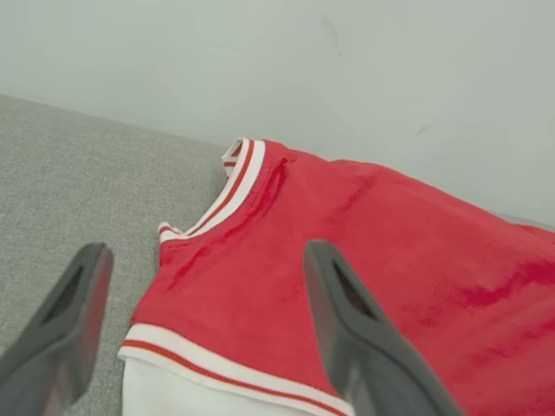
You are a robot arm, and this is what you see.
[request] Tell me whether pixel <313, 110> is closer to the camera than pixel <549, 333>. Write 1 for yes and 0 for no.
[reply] 0
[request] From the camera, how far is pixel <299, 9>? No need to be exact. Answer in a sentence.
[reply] It's roughly 55 cm from the lens.
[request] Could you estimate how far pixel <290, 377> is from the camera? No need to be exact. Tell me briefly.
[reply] About 22 cm from the camera.
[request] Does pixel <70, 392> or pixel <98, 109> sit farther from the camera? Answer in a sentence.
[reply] It would be pixel <98, 109>.
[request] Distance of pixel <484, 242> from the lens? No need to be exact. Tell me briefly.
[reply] Maybe 33 cm.
